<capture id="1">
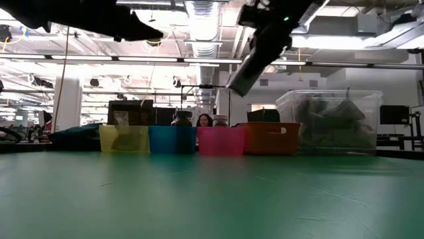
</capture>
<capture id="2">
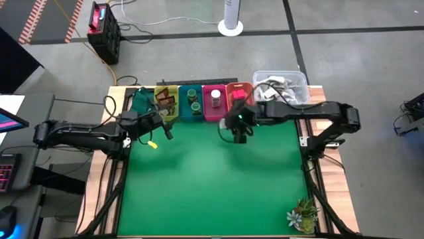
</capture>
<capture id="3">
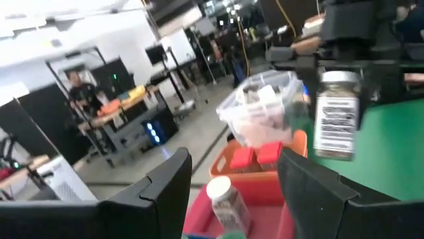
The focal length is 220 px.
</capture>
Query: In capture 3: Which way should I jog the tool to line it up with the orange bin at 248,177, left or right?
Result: I'm going with right.
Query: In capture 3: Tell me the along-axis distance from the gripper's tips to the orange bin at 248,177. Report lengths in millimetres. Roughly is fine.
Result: Around 253 mm to go.
